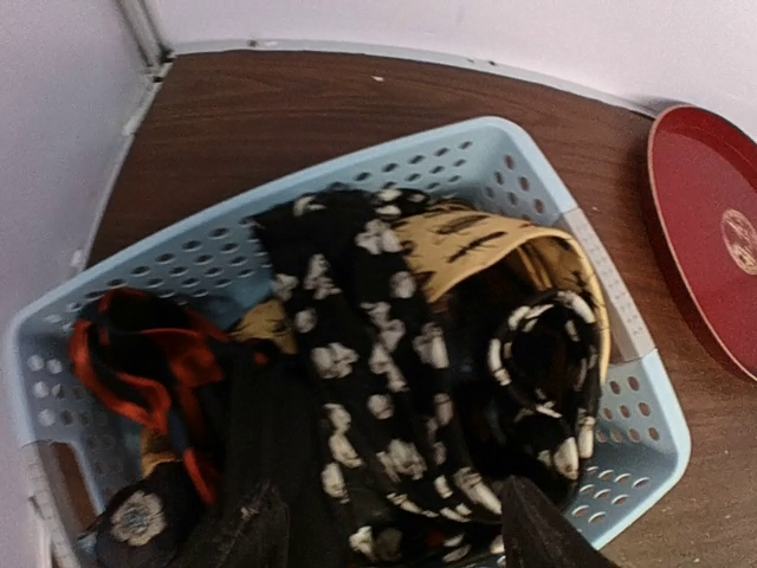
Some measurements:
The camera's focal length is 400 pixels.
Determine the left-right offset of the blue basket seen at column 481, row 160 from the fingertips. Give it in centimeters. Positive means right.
+4.9
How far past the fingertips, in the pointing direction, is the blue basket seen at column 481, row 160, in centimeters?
16.6
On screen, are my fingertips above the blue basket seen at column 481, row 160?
no
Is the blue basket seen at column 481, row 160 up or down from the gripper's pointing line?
up
